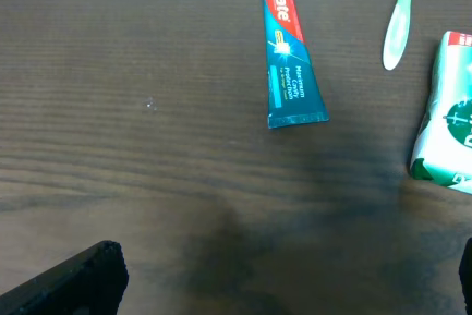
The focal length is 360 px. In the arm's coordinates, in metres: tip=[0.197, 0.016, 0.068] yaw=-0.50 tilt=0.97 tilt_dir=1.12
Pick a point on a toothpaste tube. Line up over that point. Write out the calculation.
Toothpaste tube: at (297, 106)
Going straight down, the gripper lands at: (292, 289)
Offset right in the image: about 0.003 m
Offset up in the image: about 0.095 m
Image right, in the arm's axes = (cos(yaw), sin(yaw)) = (cos(-0.50), sin(-0.50)) = (0.878, -0.479)
Image up, in the arm's axes = (-sin(yaw), cos(yaw)) = (0.479, 0.878)
Move = offset right * image right + offset up * image up = 0.003 * (0.878, -0.479) + 0.095 * (0.479, 0.878) = (0.048, 0.082) m
Goal = tip + move = (0.197, 0.016) + (0.048, 0.082) = (0.245, 0.098) m
Length of the move = sqrt(0.048^2 + 0.082^2) = 0.095 m
Lined up to begin with (within 0.02 m)? 0.095 >= 0.02, so no
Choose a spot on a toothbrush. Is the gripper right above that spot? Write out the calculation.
Toothbrush: at (398, 27)
Going straight down, the gripper lands at: (292, 289)
Offset right in the image: about 0.069 m
Offset up in the image: about 0.154 m
Image right, in the arm's axes = (cos(yaw), sin(yaw)) = (cos(-0.50), sin(-0.50)) = (0.878, -0.479)
Image up, in the arm's axes = (-sin(yaw), cos(yaw)) = (0.479, 0.878)
Move = offset right * image right + offset up * image up = 0.069 * (0.878, -0.479) + 0.154 * (0.479, 0.878) = (0.134, 0.102) m
Goal = tip + move = (0.197, 0.016) + (0.134, 0.102) = (0.331, 0.118) m
Length of the move = sqrt(0.134^2 + 0.102^2) = 0.168 m
Lined up (within 0.02 m)? 0.168 >= 0.02, so no
